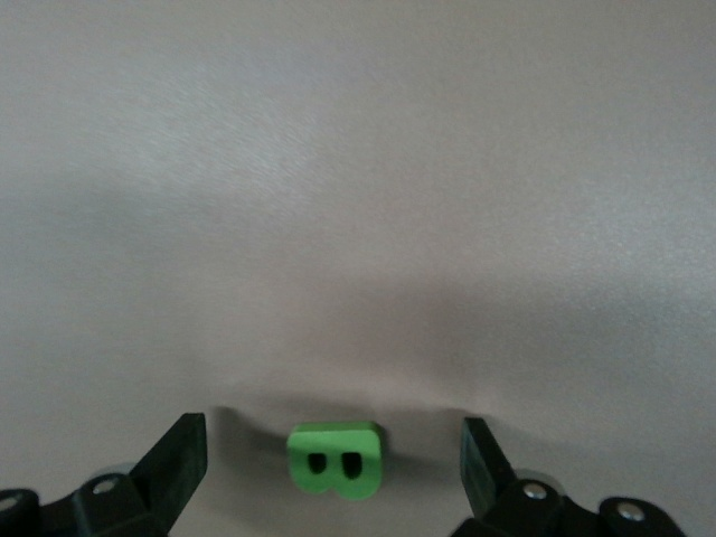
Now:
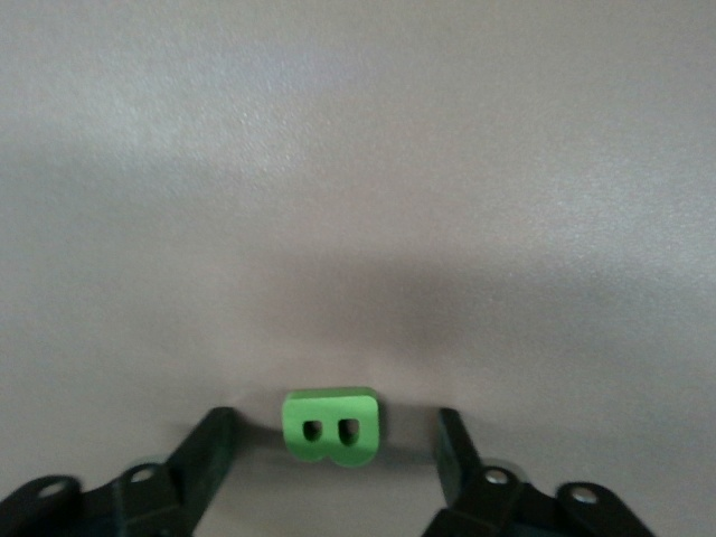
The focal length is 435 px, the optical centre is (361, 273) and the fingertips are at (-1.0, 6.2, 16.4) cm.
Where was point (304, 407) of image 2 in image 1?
[309, 440]
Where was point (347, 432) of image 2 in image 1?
[350, 465]
